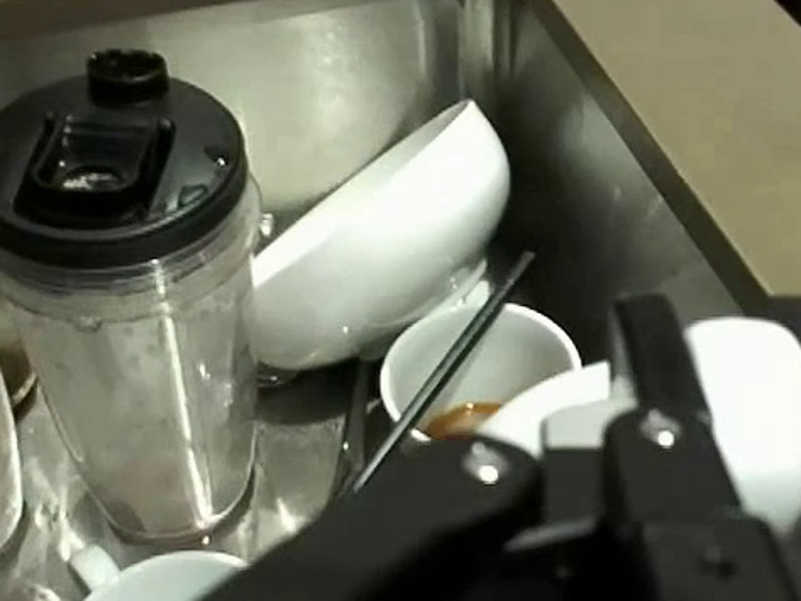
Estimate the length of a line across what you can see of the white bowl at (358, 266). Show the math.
True size ≈ 7.1 cm
Edge pixels: (335, 190), (424, 310)
Size in the image = √((424 - 335)² + (310 - 190)²) = 149 px
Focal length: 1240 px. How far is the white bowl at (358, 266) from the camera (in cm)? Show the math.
Depth = focal length × true size / size in the image = 1240 × 7.1 / 149 = 59.1 cm
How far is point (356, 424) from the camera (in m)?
0.589
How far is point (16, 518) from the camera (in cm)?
55.9
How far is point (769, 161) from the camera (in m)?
0.464
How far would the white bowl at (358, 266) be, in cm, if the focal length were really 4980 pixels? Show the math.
Depth = focal length × true size / size in the image = 4980 × 7.1 / 149 = 237.3 cm
